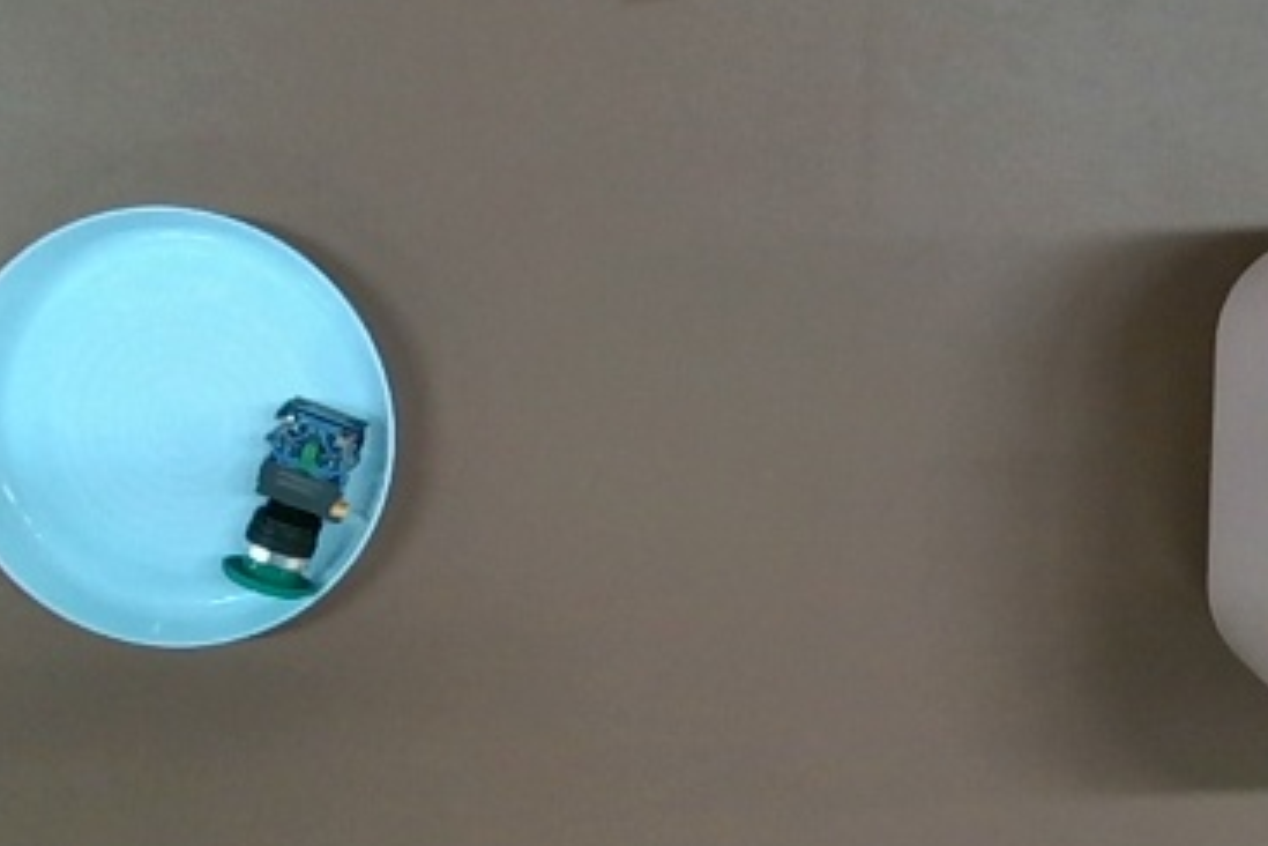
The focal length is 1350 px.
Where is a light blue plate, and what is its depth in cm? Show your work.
Position in the image: (126, 362)
Opposite edges: (168, 209), (168, 646)
Span in the image = 646 - 209 = 437 px
Actual span ~ 18.3 cm
Depth = focal length * actual span / span in the image = 1350 * 18.3 / 437 = 56.5 cm
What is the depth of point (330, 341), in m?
0.565
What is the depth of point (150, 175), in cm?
55.5
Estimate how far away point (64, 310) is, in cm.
55.8
